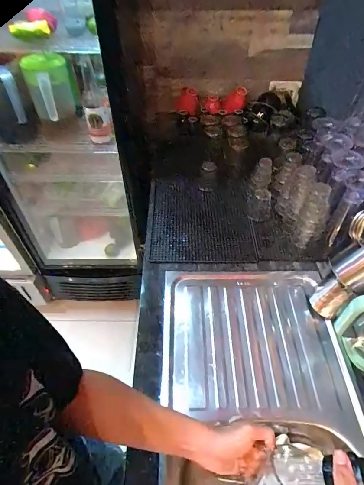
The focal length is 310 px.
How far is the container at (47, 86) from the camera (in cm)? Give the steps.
Edges: (36, 52), (59, 121)
Real size ~ 21.5 cm
Apparent size = sqrt((59 - 36)**2 + (121 - 52)**2) = 73 px
Depth = focal length * real size / apparent size = 310 * 21.5 / 73 = 91.3 cm
